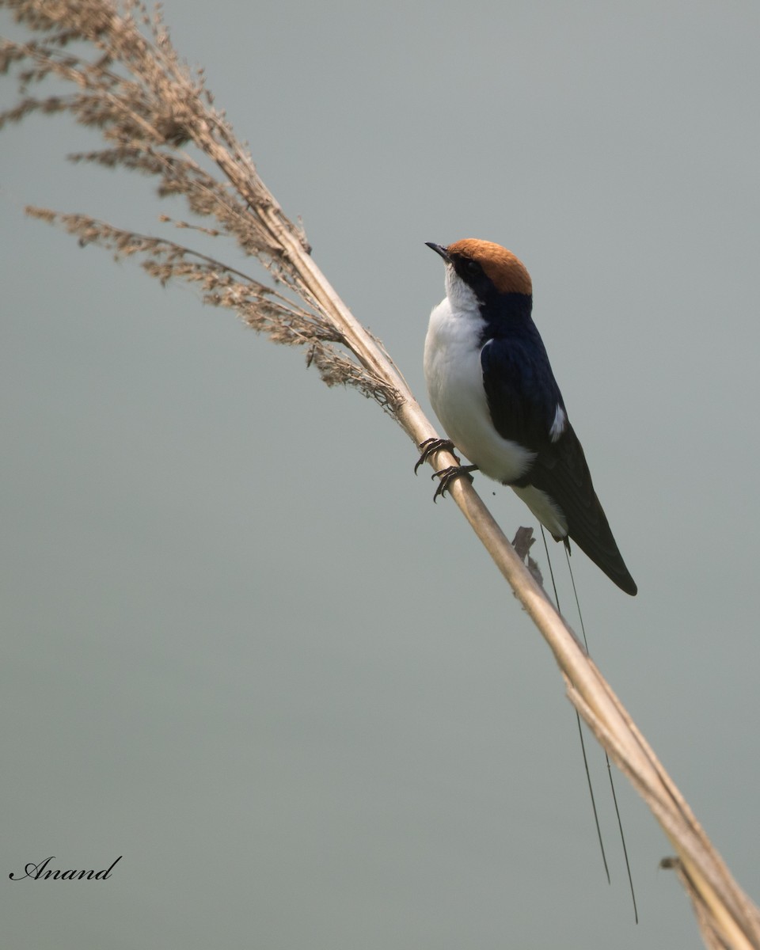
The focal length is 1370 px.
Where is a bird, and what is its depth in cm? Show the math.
Location: (508, 400)
Opposite edges: (434, 243), (631, 594)
Size in the image = sqrt((631 - 434)**2 + (594 - 243)**2) = 403 px
Physical size ~ 13.5 cm
Depth = focal length * physical size / size in the image = 1370 * 13.5 / 403 = 45.9 cm
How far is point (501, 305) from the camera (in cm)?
46.1
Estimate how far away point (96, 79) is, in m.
0.448
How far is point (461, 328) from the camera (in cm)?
45.8
